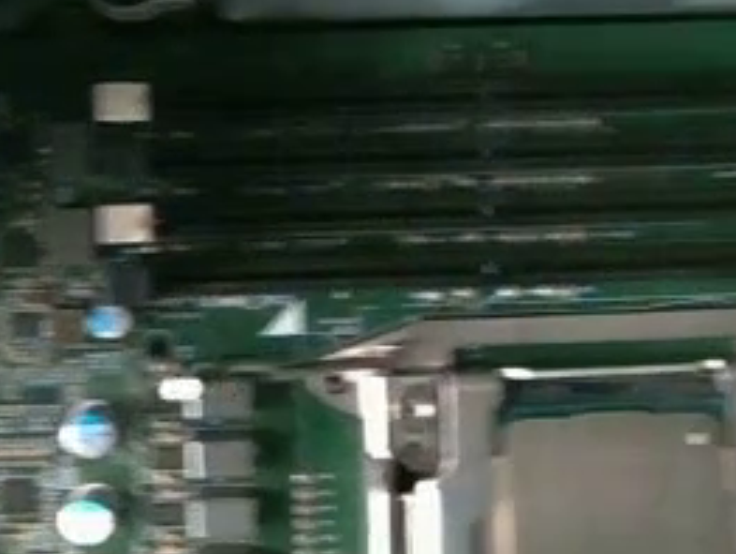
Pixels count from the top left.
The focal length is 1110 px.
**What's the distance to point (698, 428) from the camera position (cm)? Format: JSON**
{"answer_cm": 20.6}

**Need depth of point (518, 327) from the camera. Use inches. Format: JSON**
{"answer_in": 8.2}

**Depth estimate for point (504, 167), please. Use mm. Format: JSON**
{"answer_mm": 205}

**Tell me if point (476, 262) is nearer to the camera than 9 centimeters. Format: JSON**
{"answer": false}

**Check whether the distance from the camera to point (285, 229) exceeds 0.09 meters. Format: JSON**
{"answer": true}

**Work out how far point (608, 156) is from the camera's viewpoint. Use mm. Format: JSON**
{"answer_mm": 207}

